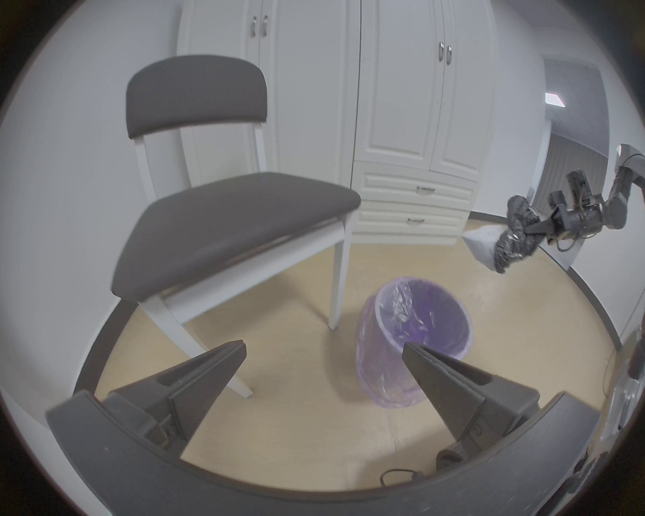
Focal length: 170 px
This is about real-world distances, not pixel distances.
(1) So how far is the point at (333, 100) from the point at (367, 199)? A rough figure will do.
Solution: approximately 47cm
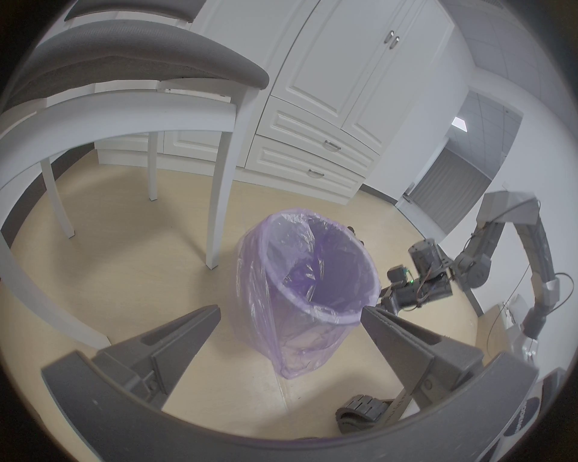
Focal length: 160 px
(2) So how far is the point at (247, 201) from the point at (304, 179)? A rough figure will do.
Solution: approximately 38cm
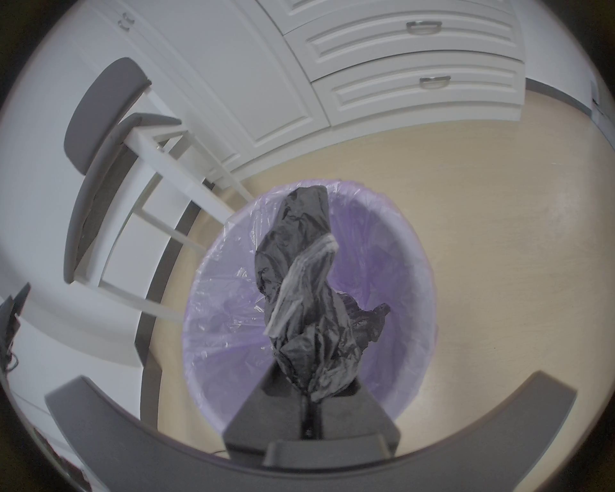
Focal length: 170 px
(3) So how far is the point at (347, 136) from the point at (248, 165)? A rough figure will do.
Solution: approximately 51cm
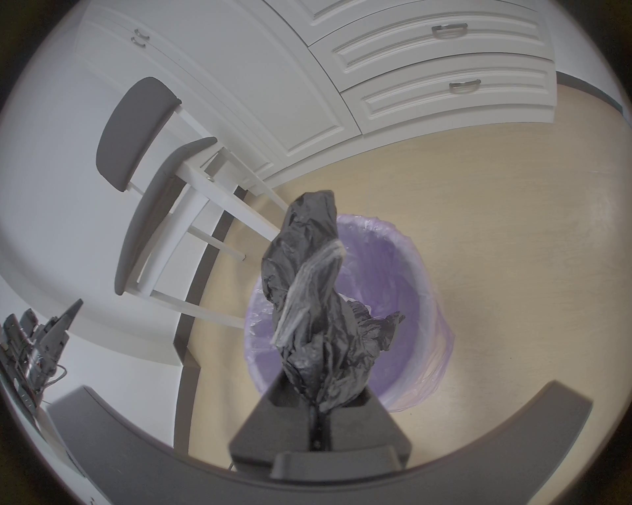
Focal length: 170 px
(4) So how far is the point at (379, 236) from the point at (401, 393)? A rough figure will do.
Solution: approximately 14cm
